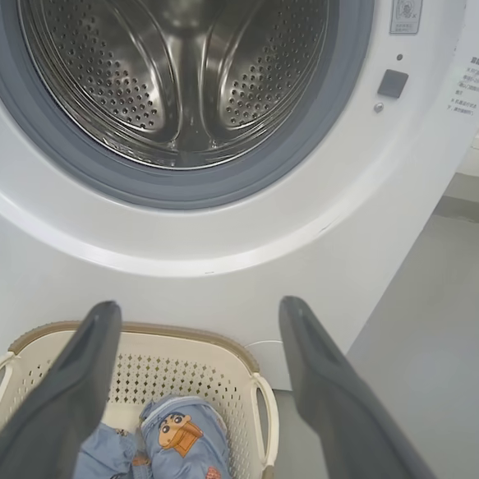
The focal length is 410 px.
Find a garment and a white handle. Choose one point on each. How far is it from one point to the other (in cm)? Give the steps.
Garment: pixel (182, 426), depth ~ 43.4 cm
White handle: pixel (263, 387), depth ~ 44.0 cm
Gap in the image plane ~ 9.6 cm
Depth gap = 44.0 - 43.4 = 0.6 cm
Total distance = sqrt(gap in the image plane**2 + depth gap**2) = sqrt(9.6**2 + 0.6**2) = 9.6 cm
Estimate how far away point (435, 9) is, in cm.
31.9
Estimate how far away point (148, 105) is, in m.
0.401
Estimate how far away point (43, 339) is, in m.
0.459
